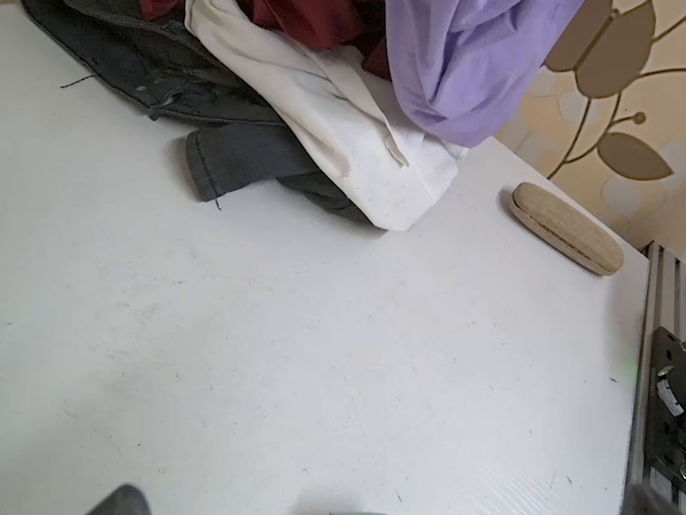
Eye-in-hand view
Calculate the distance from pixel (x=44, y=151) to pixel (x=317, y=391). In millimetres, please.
276
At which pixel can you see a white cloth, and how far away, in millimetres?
(x=334, y=114), 403mm
